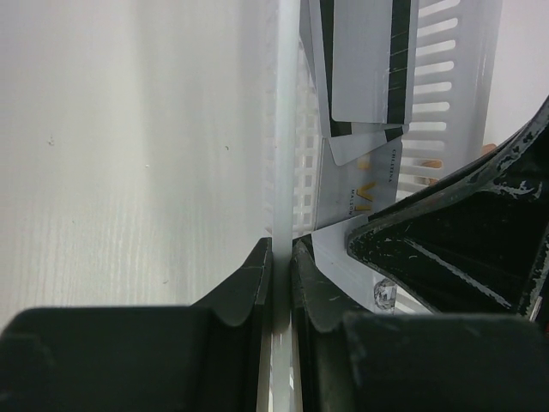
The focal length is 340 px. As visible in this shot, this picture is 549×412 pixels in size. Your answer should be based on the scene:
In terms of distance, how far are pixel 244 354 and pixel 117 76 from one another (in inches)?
9.14

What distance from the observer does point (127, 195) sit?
0.752 feet

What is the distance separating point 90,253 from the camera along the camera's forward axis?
22.3 centimetres

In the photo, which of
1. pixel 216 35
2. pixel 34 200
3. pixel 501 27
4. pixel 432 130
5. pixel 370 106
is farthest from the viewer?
pixel 501 27

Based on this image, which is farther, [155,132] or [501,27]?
[501,27]

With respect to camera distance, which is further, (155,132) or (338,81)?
(155,132)

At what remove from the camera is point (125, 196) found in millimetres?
229

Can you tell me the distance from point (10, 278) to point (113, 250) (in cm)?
6.3

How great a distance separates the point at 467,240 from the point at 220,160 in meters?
0.17

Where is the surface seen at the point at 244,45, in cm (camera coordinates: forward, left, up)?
(24.9, 2.5, 12.0)

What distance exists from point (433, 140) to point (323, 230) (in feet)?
0.27

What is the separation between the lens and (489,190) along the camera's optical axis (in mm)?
110

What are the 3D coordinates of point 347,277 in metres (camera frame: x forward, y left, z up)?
(0.184, -0.038, -0.039)

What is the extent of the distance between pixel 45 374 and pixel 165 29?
260 mm

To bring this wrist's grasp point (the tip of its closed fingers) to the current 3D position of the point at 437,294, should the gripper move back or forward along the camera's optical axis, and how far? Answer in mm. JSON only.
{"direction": "back", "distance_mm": 22}

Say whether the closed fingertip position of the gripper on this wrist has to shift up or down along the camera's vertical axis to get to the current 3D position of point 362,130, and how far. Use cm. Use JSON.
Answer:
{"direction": "up", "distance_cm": 5.7}

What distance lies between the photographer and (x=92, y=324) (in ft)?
0.11

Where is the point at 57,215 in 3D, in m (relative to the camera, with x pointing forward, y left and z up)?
(0.219, 0.147, -0.006)

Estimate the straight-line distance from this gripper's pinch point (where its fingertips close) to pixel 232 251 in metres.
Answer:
0.10

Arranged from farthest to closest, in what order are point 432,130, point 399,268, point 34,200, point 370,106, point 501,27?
point 501,27 > point 34,200 > point 432,130 > point 370,106 > point 399,268

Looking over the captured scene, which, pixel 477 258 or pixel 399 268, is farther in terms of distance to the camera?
pixel 399 268

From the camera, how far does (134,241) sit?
0.23 metres

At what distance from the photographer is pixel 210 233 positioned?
23.5 cm

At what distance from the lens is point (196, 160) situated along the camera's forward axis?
237mm

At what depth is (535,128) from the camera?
0.10 meters

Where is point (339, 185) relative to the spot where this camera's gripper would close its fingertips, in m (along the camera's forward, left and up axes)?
(0.021, -0.030, 0.030)

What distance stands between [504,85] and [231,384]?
365 mm
